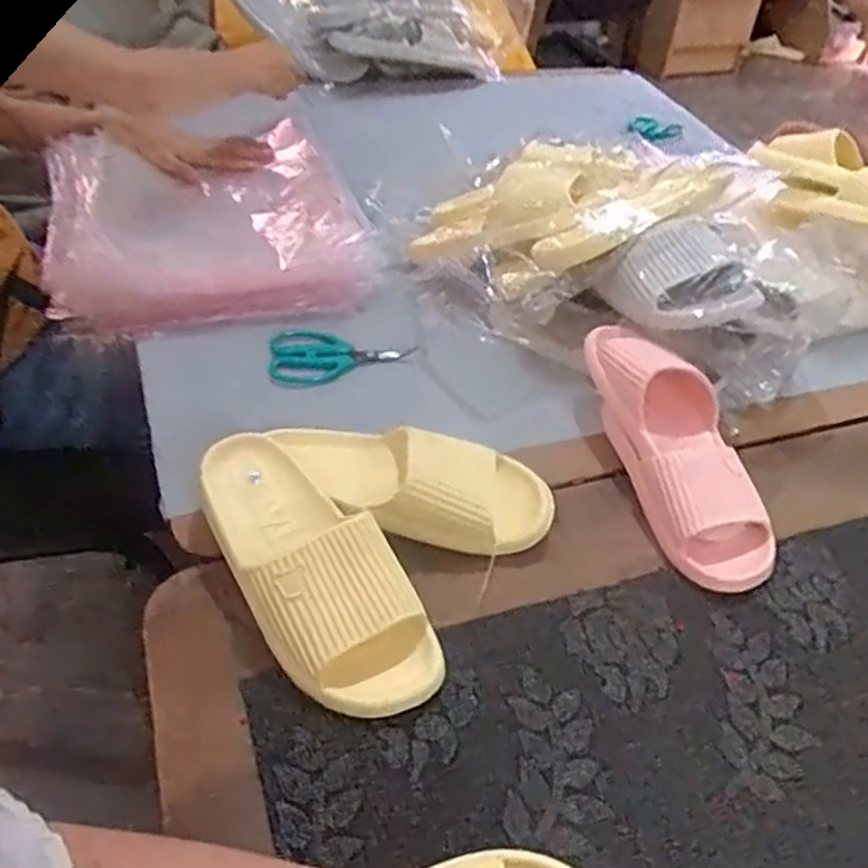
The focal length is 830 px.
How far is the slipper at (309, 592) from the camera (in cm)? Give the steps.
Edges: (249, 433), (391, 717)
Real size parallel to the image plane ≈ 23.8 cm
Size in the image = √((391 − 249)² + (717 − 433)²) = 318 px
Depth = focal length × real size / size in the image = 830 × 23.8 / 318 = 62.1 cm
